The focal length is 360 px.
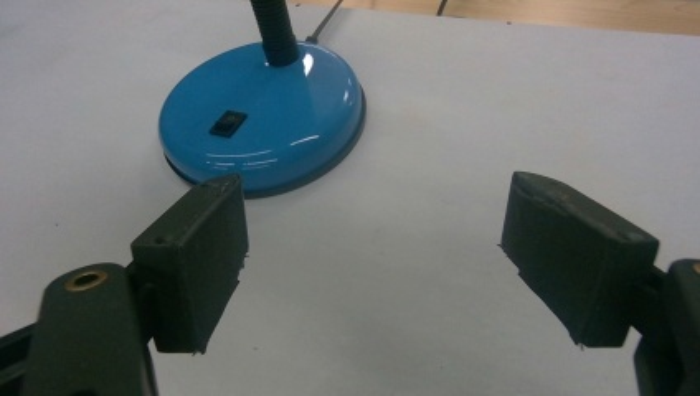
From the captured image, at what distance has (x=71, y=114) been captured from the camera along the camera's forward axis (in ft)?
0.94

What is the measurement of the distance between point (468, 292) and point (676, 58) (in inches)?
9.74

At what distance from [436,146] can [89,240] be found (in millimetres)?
215

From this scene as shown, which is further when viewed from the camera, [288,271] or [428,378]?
[288,271]

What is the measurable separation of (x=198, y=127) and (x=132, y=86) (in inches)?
5.13

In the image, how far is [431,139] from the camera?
23.1 cm

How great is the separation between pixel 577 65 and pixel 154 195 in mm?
309

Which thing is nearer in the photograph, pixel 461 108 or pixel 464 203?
pixel 464 203

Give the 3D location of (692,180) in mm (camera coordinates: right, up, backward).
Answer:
(187, 9, -194)

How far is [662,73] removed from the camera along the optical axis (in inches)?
9.80

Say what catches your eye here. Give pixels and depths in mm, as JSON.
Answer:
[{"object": "small black switch", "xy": [225, 124], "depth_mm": 219}]

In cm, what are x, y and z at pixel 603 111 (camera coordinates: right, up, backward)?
(16.6, 5.6, -23.2)

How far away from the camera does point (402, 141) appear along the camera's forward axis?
23.2 cm

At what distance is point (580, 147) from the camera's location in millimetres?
216

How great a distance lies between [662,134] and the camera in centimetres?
21.6

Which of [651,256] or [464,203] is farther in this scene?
[464,203]

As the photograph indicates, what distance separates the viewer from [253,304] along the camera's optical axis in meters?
0.17

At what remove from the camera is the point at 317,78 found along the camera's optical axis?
241 mm
